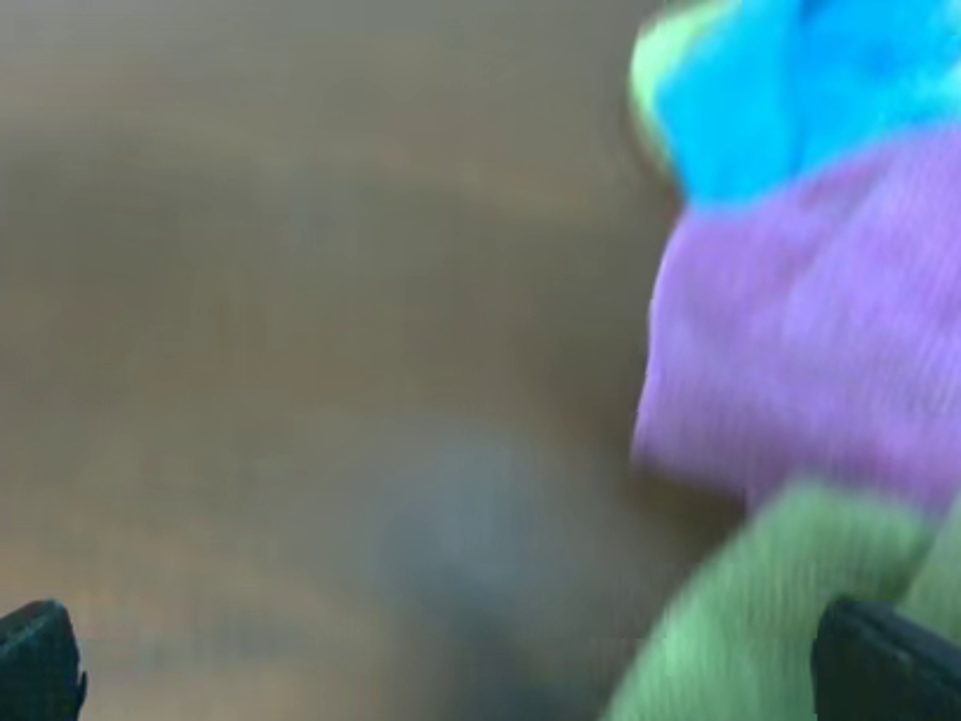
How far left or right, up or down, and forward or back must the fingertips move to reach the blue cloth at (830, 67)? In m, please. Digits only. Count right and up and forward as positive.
[0.148, 0.060, 0.238]
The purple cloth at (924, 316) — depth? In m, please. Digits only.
0.208
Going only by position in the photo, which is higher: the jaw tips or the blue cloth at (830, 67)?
the blue cloth at (830, 67)
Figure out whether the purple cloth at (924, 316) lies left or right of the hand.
right
